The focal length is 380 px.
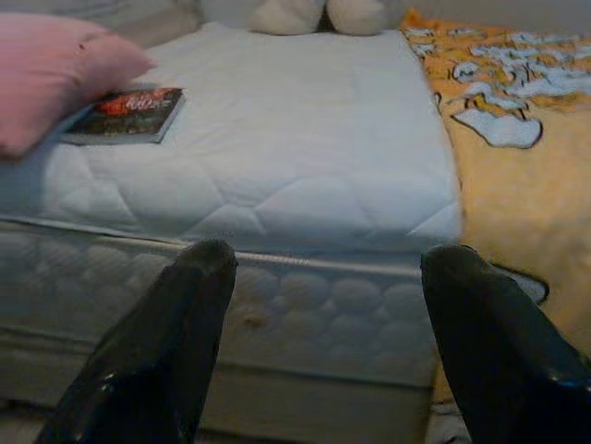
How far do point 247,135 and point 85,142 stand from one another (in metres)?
0.23

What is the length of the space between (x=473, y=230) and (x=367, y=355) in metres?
0.23

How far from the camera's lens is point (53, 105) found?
1.716ft

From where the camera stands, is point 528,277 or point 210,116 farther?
point 210,116

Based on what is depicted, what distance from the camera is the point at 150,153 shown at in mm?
526

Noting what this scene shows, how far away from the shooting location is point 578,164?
46.6cm

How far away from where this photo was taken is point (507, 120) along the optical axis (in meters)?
0.58

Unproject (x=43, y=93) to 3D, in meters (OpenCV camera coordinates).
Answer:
(-0.348, -0.174, 0.509)

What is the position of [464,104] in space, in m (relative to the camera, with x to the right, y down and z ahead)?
(0.271, -0.191, 0.612)

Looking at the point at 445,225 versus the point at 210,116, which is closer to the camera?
the point at 445,225

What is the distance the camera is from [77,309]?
1.886 feet

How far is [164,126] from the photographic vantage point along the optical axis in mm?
578

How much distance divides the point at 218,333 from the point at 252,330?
1.494 ft

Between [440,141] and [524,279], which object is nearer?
[524,279]

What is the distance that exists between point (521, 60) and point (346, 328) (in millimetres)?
887

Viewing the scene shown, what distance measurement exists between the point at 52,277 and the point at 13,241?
2.73 inches

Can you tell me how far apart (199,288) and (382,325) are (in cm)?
45.6

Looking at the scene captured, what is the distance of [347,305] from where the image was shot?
19.09 inches

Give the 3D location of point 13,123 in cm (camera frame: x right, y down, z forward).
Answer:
(-35.8, -12.3, 46.7)

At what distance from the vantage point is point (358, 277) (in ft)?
1.53

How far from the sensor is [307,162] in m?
0.51
